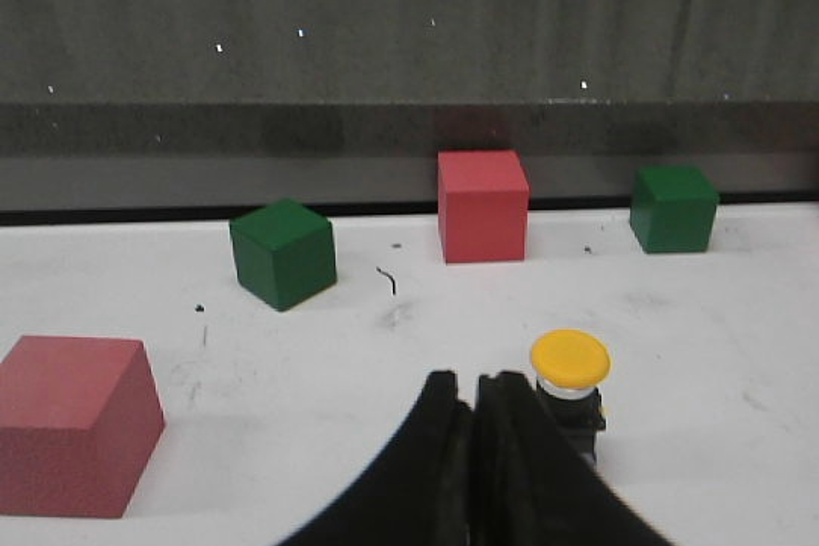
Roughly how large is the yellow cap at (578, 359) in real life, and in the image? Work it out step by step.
Real span ≈ 3.7 cm
Edges: (531, 359), (609, 359)
Span in the image = 609 - 531 = 78 px
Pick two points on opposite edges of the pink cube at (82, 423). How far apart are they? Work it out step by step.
Real span ≈ 8.3 cm
Edges: (82, 338), (82, 516)
Span in the image = 516 - 338 = 178 px
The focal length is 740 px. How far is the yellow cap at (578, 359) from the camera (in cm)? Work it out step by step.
Distance = focal length * real span / span in the image = 740 * 3.7 / 78 = 35.1 cm
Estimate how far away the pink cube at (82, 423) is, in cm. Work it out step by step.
Distance = focal length * real span / span in the image = 740 * 8.3 / 178 = 34.5 cm
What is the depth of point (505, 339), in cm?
47.1
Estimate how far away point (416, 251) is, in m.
0.548
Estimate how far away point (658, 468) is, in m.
0.390
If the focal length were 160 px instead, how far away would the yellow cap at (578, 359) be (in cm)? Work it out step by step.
Distance = focal length * real span / span in the image = 160 * 3.7 / 78 = 7.6 cm
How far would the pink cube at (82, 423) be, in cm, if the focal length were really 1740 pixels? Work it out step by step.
Distance = focal length * real span / span in the image = 1740 * 8.3 / 178 = 81.1 cm
